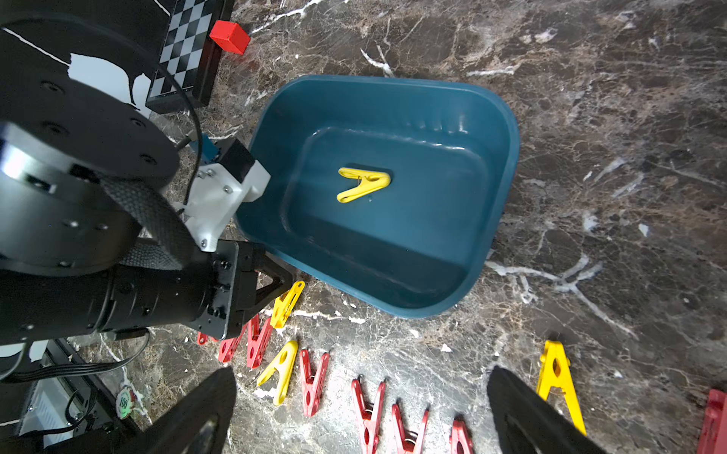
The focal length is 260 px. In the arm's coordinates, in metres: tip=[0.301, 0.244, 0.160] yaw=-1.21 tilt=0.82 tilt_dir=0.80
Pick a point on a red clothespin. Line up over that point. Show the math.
Red clothespin: pixel (369, 415)
Where the gripper would land: (431, 337)
Gap right in the image ≈ -0.058 m
Gap up in the image ≈ -0.064 m
Image right, in the arm's axes = (cos(yaw), sin(yaw)) = (cos(-1.21), sin(-1.21)) = (0.353, -0.936)
Image up, in the arm's axes = (-sin(yaw), cos(yaw)) = (0.936, 0.353)
Move = gap right · image right + gap up · image up = -0.058 · (0.353, -0.936) + (-0.064) · (0.936, 0.353) = (-0.080, 0.032) m
Target = tip + move = (0.301, 0.244) + (-0.080, 0.032) = (0.221, 0.276) m
Distance to move = √((-0.080)² + 0.032²) = 0.086 m
Already lined up (within 0.02 m)? 0.086 ≥ 0.02, so no
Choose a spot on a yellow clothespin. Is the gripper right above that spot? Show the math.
Yellow clothespin: pixel (372, 180)
Where the gripper would land: (431, 337)
Gap right in the image ≈ -0.048 m
Gap up in the image ≈ 0.142 m
Image right, in the arm's axes = (cos(yaw), sin(yaw)) = (cos(-1.21), sin(-1.21)) = (0.353, -0.936)
Image up, in the arm's axes = (-sin(yaw), cos(yaw)) = (0.936, 0.353)
Move = gap right · image right + gap up · image up = -0.048 · (0.353, -0.936) + 0.142 · (0.936, 0.353) = (0.116, 0.095) m
Target = tip + move = (0.301, 0.244) + (0.116, 0.095) = (0.417, 0.339) m
Distance to move = √(0.116² + 0.095²) = 0.150 m
Lined up (within 0.02 m)? 0.150 ≥ 0.02, so no
